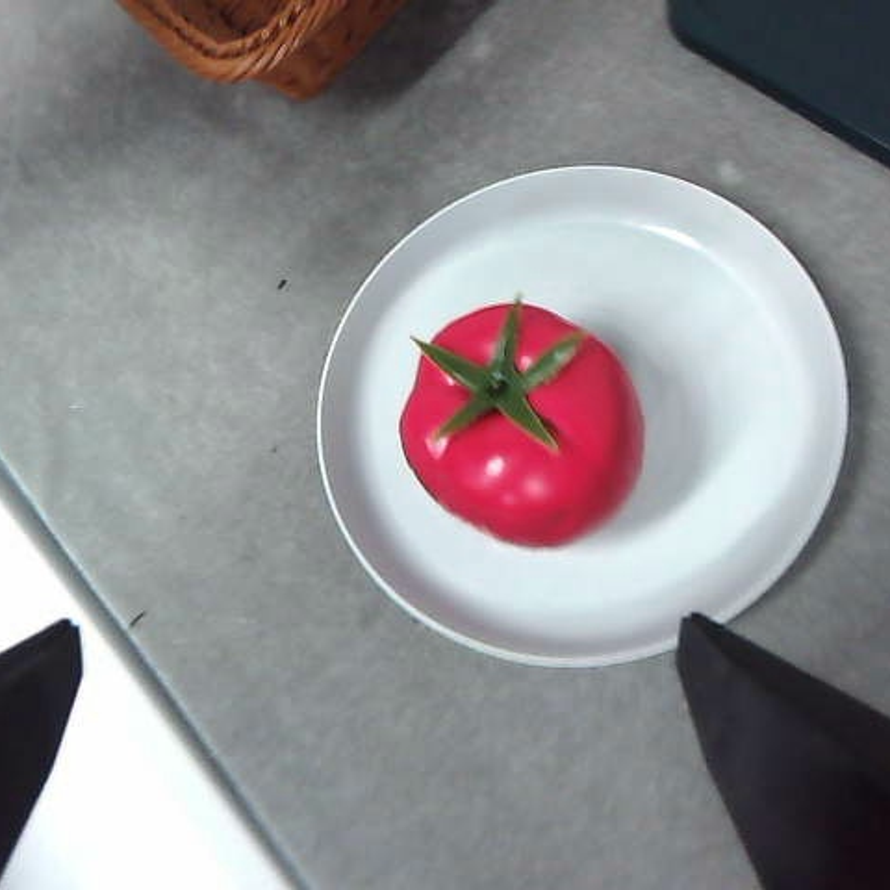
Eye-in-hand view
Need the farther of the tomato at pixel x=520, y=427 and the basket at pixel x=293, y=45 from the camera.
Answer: basket
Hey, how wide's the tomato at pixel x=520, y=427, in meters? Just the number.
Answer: 0.079
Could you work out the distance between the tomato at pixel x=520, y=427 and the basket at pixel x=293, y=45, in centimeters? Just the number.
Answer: 18.9
